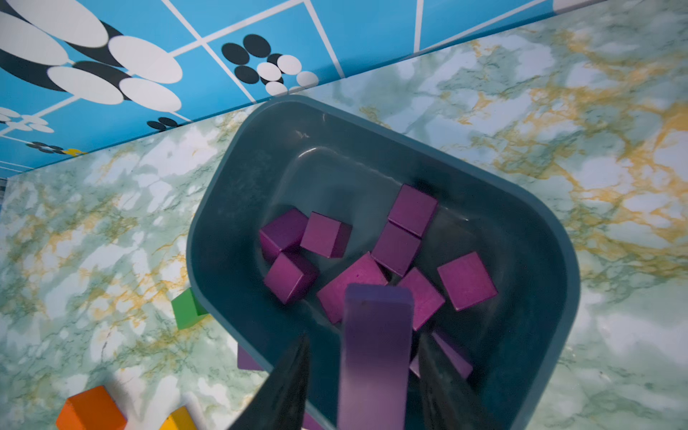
Question: Which way is the storage bin located at (230, 209) from the fingertips, left or right, and how far, in inches?
Answer: 4.6 in left

Question: Where along the depth axis is the storage bin located at (230, 209), counting from the camera, in inches?
Answer: Around 8.5 in

